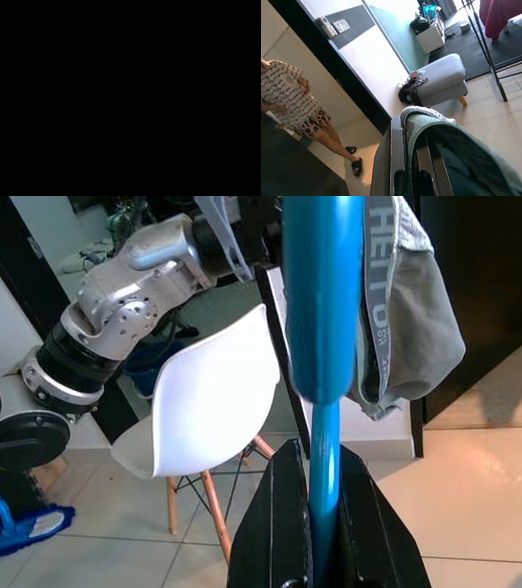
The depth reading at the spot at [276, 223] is 267 millimeters.
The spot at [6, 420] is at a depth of 329 millimeters.
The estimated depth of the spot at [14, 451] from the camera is 340 millimeters.
